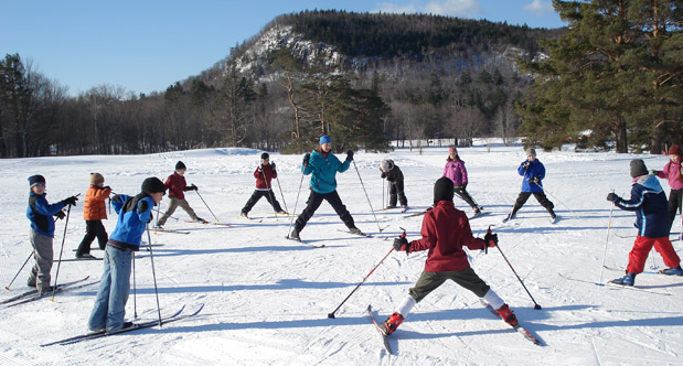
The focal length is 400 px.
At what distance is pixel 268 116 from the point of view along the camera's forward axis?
2452 inches

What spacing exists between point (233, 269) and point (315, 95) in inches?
1198

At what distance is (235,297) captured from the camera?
4703 mm

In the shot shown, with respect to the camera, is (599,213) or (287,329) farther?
(599,213)

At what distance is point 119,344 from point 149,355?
39 centimetres

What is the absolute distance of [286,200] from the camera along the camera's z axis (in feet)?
40.8

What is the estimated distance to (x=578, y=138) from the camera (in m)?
26.2

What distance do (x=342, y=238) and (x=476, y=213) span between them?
350 centimetres

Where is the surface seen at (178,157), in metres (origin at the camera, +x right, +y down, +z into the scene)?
(-10.21, -1.62, 24.88)

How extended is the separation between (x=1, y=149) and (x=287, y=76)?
91.8ft

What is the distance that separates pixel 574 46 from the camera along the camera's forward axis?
79.1 feet

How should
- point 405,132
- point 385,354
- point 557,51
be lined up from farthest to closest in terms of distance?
point 405,132, point 557,51, point 385,354

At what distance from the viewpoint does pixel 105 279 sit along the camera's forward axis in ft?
12.3

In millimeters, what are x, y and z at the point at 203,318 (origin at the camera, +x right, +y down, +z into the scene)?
(-1429, 1400, 4121)

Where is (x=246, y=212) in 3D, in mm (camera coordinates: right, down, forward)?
(-2307, 711, 9672)

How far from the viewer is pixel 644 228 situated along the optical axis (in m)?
4.61

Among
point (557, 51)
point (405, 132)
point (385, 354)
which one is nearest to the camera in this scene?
point (385, 354)

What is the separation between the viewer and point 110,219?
372 inches

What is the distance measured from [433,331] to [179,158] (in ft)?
77.3

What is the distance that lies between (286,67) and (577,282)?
32388 millimetres

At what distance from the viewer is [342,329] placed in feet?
12.6

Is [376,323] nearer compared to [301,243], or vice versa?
[376,323]

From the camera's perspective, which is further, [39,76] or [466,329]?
[39,76]
